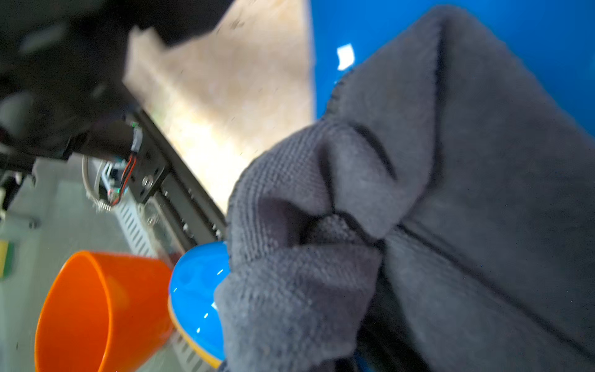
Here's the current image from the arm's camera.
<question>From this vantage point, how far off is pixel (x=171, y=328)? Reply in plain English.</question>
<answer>Roughly 21.9 centimeters from the viewpoint.</answer>
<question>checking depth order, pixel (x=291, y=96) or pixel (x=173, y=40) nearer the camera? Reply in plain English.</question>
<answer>Pixel (x=173, y=40) is nearer.</answer>
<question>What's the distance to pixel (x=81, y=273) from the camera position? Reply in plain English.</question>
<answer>Roughly 21.5 centimeters.</answer>
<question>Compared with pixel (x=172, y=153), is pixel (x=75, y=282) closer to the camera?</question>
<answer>yes</answer>
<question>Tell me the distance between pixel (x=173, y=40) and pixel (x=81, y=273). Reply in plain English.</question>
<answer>That's roughly 26.8 centimeters.</answer>
